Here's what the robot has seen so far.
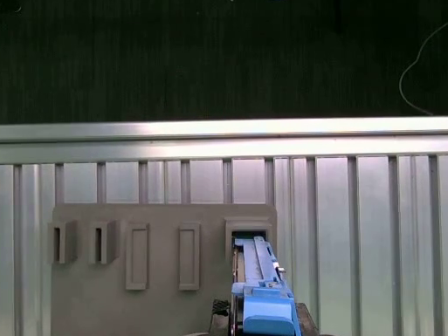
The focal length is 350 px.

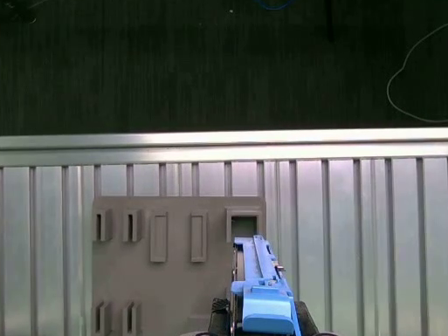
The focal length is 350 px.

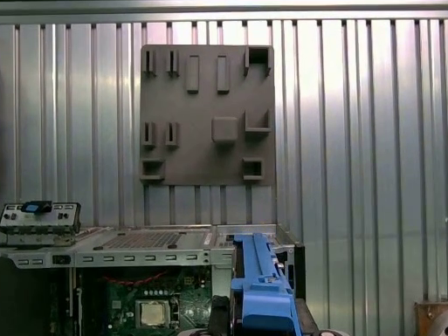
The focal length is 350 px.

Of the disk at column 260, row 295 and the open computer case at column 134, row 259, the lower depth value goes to the disk.
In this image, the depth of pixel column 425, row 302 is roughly 20.8 inches.
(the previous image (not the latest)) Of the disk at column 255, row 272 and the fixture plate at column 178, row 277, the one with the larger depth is the fixture plate.
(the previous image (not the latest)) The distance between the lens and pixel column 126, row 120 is 48.8 inches.
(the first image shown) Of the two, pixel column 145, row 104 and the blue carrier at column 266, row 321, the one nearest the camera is the blue carrier at column 266, row 321.
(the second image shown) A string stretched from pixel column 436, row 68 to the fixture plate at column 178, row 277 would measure 50.7 inches.
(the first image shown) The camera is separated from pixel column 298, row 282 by 12.8 inches.
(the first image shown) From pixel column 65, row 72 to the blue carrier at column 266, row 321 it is 48.2 inches.
